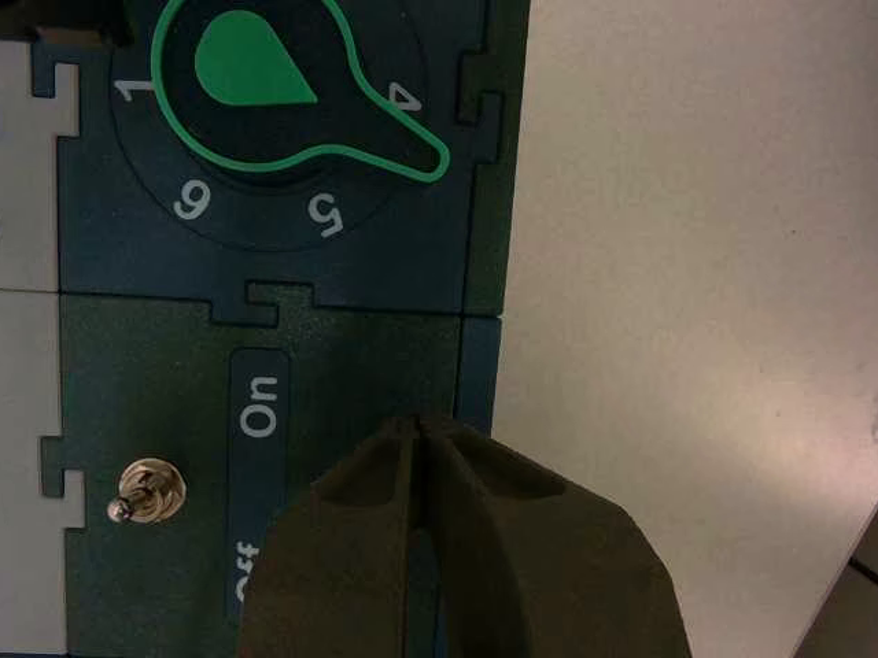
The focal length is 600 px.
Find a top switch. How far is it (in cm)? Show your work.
Location: (151, 495)
Edges: (118, 490), (185, 490)
Size in the image = 185 - 118 = 67 px
Actual size ≈ 1.7 cm
Distance = focal length * actual size / size in the image = 600 * 1.7 / 67 = 15.2 cm
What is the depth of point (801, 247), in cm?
23.9
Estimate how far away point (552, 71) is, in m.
0.22
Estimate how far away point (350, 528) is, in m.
0.08
